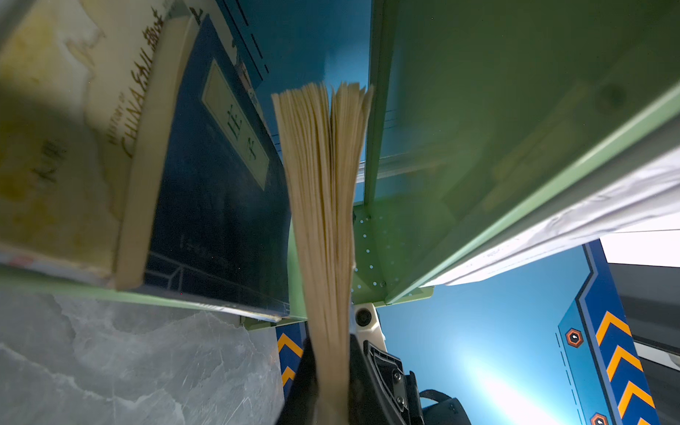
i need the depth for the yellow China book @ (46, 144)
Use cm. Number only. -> 6
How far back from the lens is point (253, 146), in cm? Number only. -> 19
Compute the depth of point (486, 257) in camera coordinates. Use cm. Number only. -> 14
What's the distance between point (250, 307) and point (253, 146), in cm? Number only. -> 11
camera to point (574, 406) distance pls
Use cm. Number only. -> 67
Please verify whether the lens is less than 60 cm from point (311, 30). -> Yep.
